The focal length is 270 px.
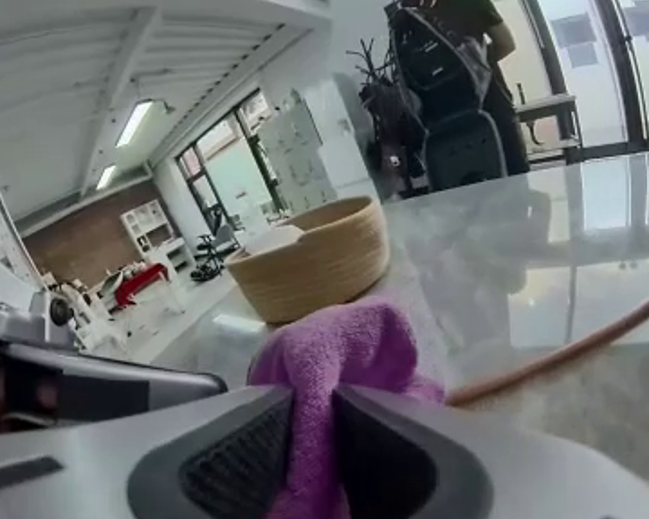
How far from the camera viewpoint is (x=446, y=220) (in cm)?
42.4

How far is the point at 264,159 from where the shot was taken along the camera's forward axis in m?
4.469

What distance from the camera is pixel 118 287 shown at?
2.993 metres

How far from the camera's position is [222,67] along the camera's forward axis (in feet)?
10.655

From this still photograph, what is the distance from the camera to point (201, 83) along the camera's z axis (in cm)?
342.2

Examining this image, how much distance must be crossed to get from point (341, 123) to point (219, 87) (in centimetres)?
247.3

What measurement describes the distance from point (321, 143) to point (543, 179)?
9.487 feet

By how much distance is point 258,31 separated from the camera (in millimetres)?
2703

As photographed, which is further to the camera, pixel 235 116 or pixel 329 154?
pixel 235 116

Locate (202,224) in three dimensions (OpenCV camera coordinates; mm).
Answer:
(-2624, -754, 5533)

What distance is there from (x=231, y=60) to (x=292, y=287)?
4.205m

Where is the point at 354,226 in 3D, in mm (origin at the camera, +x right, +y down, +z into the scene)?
(32, -36, 289)

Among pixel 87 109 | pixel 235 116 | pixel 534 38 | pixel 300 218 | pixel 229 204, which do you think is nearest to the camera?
pixel 300 218

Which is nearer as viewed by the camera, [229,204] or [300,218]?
[300,218]

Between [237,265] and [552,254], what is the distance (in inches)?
13.75

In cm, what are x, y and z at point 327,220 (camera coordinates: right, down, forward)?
(0.4, -6.0, 41.5)

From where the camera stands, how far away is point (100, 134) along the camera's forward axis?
2.751 metres

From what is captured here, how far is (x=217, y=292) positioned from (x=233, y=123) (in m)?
2.951

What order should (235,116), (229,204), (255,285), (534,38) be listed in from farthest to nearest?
(229,204)
(235,116)
(534,38)
(255,285)

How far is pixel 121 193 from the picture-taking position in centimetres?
505.3

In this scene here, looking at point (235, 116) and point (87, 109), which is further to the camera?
point (235, 116)

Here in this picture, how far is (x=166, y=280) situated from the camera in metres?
3.506

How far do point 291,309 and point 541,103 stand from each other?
2.313 m
